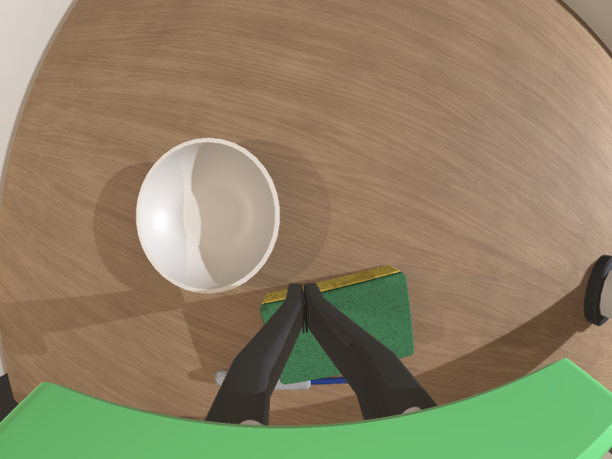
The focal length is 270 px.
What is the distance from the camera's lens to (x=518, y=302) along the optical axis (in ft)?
0.665

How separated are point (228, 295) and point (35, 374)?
1.156ft

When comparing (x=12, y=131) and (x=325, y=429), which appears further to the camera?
(x=12, y=131)

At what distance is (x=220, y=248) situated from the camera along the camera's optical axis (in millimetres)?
193

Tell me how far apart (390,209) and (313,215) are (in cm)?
5.8

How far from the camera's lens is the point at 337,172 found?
7.68 inches

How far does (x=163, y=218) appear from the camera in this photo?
7.25 inches

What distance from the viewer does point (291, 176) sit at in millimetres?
195

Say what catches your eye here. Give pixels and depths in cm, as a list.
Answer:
- sponge [362, 304]: 16.8 cm
- bowl [207, 215]: 19.2 cm

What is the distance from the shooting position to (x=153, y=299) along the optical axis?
0.199 m

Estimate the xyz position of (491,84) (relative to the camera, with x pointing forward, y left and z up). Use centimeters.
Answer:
(19.1, -17.9, 13.5)

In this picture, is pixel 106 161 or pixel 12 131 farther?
pixel 12 131

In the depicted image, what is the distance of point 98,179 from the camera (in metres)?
0.193

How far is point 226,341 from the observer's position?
0.202 m

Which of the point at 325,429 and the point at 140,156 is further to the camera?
the point at 140,156

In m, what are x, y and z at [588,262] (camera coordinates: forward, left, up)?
(0.202, -0.345, -0.039)

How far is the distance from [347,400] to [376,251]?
133 millimetres

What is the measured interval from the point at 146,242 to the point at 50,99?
0.240 metres
